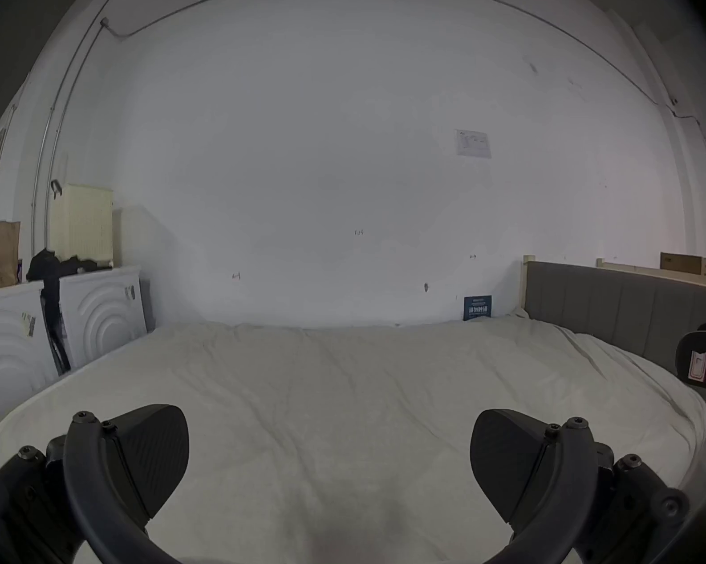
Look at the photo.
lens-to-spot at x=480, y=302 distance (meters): 1.28
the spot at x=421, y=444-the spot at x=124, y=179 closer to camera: spot at x=421, y=444
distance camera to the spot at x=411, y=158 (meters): 1.19
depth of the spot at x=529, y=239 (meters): 1.26
